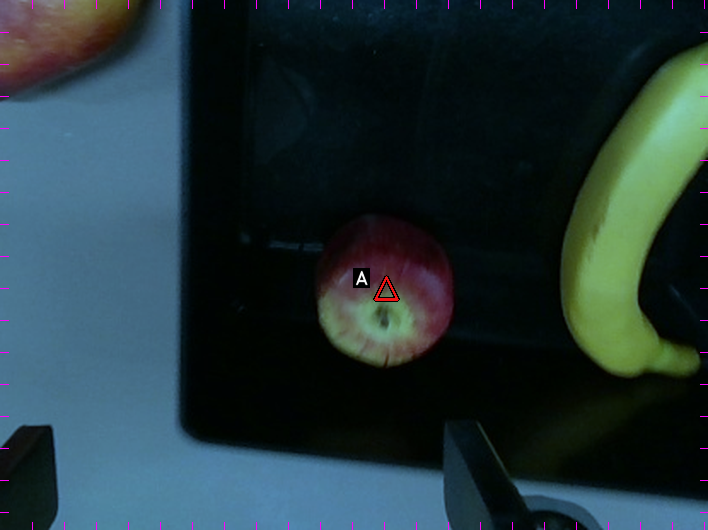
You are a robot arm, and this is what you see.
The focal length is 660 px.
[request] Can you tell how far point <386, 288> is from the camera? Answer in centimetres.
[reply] Around 31.3 cm.
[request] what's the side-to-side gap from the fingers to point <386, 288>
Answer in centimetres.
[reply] 5.3 cm right.
